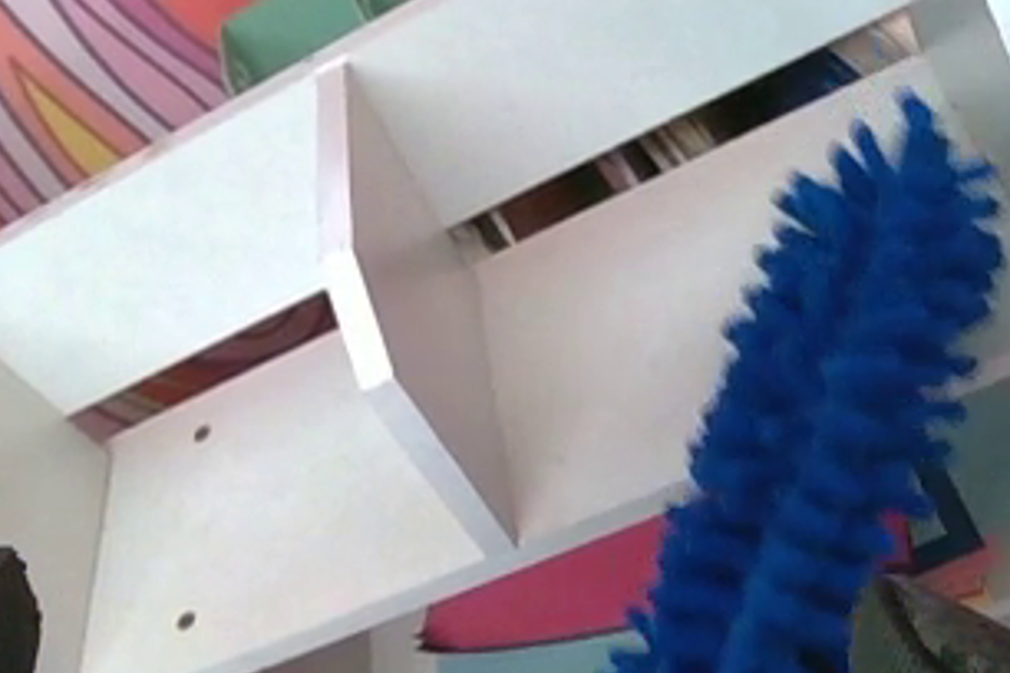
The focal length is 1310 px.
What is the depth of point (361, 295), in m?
0.369
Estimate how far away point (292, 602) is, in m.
0.461
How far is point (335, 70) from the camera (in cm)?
44.1
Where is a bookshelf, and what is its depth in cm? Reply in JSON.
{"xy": [235, 559], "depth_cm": 49.0}
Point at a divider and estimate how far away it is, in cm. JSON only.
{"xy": [404, 288], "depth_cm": 40.7}
